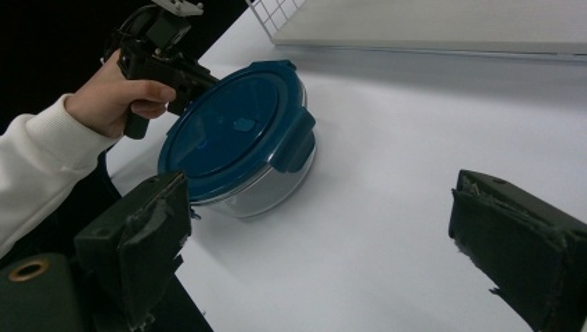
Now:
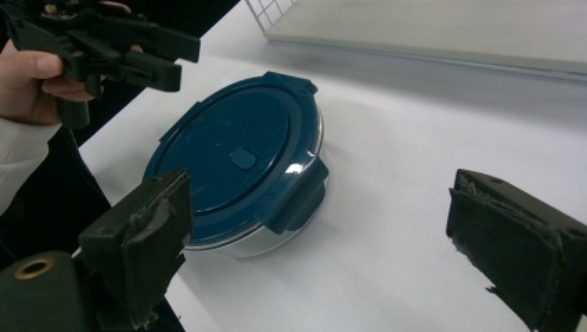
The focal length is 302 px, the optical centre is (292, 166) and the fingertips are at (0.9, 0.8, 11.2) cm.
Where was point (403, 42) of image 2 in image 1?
[404, 38]
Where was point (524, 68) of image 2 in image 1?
[528, 53]
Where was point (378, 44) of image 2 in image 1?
[380, 42]
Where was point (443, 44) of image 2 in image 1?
[444, 37]
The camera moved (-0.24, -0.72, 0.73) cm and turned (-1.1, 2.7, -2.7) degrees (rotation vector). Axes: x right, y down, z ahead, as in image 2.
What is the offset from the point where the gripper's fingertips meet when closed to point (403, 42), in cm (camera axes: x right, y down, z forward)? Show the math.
In image 1: (404, 38)
Lens distortion: small
Without the rotation = (404, 38) rotated by (1.1, -2.7, 2.7) degrees = (395, 38)
Shift in x = 395 − 403 = -8 px, too small to triangulate
Estimated depth ≈ 28.3 cm
Right of the camera ≈ 10.5 cm
Down from the camera ≈ -11.8 cm
From the fingertips = (right, down, depth) − fingertips = (10.5, -11.8, 28.3) − (0.9, 0.8, 11.2) = (9.6, -12.6, 17.1) cm
Would the fingertips close on that exact spot? no
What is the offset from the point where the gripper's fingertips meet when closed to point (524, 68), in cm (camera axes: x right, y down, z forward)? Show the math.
In image 1: (528, 53)
Lens distortion: small, but the parallax is too slight for a reliable depth
Estimated depth ≈ 22.2 cm
Right of the camera ≈ 17.3 cm
Down from the camera ≈ -7.3 cm
From the fingertips = (right, down, depth) − fingertips = (17.3, -7.3, 22.2) − (0.9, 0.8, 11.2) = (16.4, -8.1, 11.0) cm
Would the fingertips close on that exact spot? no
